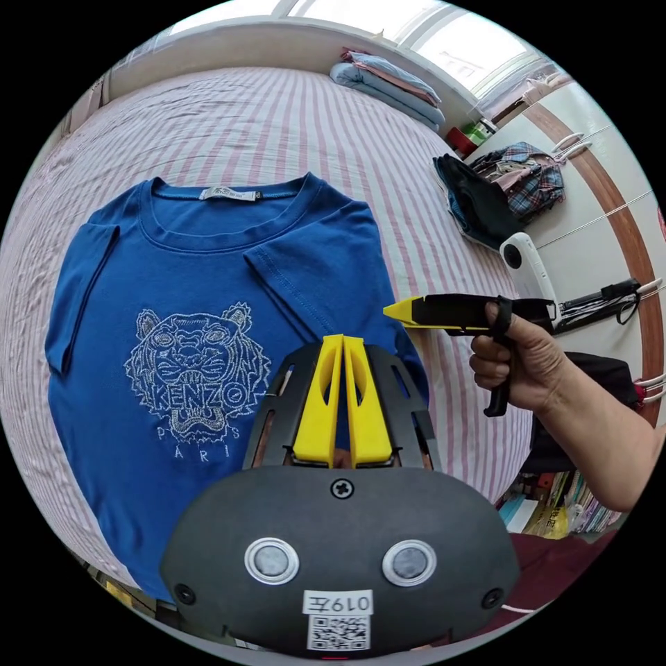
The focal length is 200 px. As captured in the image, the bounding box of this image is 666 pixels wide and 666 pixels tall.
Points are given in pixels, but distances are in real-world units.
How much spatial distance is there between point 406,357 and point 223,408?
37.1 cm

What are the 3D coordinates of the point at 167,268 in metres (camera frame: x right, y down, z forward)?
(-0.346, -0.143, 0.299)

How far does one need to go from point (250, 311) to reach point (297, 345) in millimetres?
111

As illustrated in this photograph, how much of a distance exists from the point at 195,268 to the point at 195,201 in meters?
0.200

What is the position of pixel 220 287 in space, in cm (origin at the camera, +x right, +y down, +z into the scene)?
(-22.5, -9.7, 33.7)

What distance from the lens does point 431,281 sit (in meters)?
0.558

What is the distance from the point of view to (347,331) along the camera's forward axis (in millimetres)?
406

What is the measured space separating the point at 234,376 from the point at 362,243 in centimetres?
42.6

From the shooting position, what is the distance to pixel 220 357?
12.29 inches

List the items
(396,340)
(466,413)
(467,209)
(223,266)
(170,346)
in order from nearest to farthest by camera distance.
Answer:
1. (170,346)
2. (223,266)
3. (396,340)
4. (466,413)
5. (467,209)

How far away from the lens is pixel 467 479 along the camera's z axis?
1.589ft

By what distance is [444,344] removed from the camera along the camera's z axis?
0.533m

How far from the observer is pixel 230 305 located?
0.338m

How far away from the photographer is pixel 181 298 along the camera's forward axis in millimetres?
303

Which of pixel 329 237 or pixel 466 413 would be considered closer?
pixel 329 237

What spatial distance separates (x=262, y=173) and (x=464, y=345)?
820 mm

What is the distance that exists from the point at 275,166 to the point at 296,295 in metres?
0.449

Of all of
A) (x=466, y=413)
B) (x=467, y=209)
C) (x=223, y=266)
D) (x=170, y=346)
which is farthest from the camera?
(x=467, y=209)

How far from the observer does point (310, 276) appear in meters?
0.407

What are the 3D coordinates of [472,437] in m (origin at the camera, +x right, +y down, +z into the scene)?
(0.471, 0.342, 0.519)

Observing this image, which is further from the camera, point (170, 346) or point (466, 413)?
point (466, 413)

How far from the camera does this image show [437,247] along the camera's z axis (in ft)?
2.024
